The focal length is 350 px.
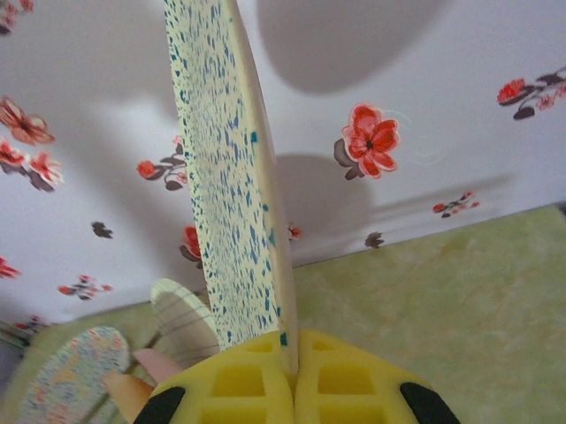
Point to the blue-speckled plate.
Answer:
(228, 177)

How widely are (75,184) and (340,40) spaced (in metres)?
0.42

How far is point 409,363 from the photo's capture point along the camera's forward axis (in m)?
0.47

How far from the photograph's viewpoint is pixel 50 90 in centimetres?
40.6

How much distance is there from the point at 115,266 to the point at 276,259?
0.67 m

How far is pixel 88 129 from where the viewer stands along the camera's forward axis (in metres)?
0.44

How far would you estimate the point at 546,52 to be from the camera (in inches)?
14.58

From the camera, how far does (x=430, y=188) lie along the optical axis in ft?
1.68

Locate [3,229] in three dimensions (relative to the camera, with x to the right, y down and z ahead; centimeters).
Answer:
(-48.1, 2.8, 58.0)

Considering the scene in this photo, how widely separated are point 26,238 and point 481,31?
29.15 inches

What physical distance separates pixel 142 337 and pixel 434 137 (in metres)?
0.64

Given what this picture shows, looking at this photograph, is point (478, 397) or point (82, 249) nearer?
point (478, 397)

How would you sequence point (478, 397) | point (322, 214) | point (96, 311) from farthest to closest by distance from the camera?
point (96, 311) → point (322, 214) → point (478, 397)

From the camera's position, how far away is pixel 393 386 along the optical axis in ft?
0.20

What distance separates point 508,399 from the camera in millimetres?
398

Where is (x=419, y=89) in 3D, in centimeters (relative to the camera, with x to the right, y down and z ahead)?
(15.8, -14.5, 40.2)

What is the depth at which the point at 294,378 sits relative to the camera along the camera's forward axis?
6.6 centimetres

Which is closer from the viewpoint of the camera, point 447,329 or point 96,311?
point 447,329
